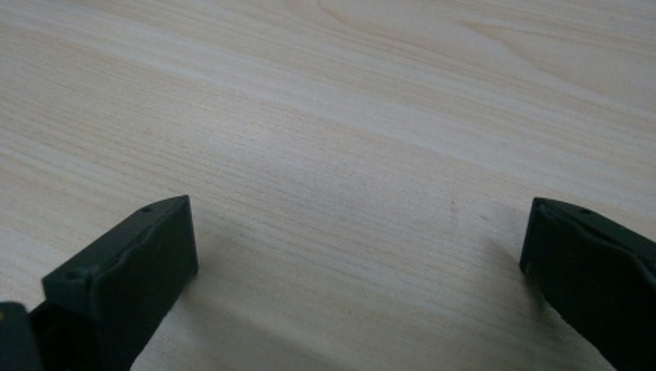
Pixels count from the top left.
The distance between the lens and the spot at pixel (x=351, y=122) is 12.1 centimetres.
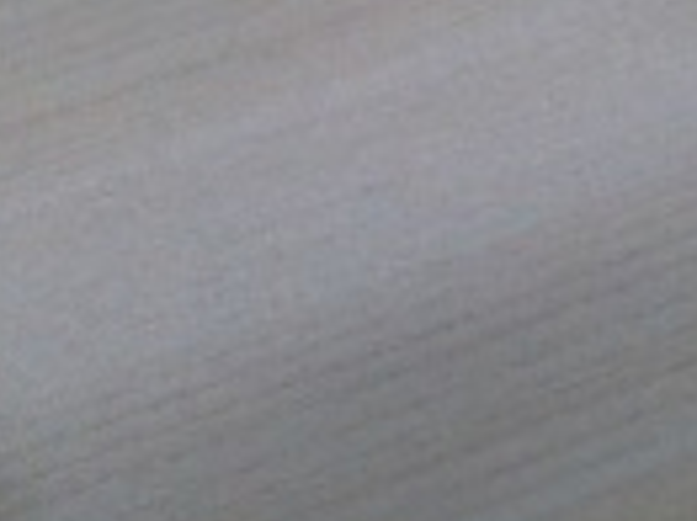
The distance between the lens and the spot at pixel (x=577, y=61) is 12.5 centimetres.
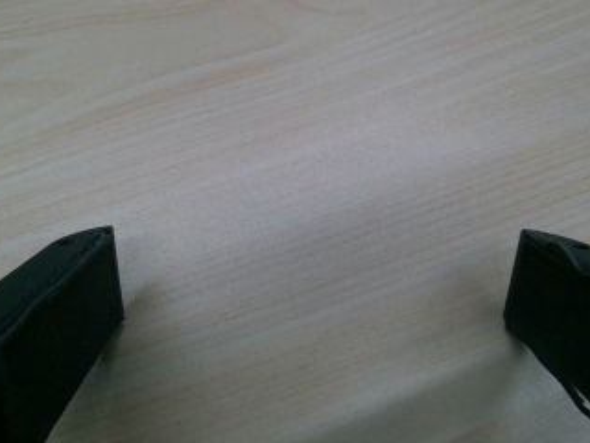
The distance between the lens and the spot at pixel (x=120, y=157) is 11.9 centimetres.
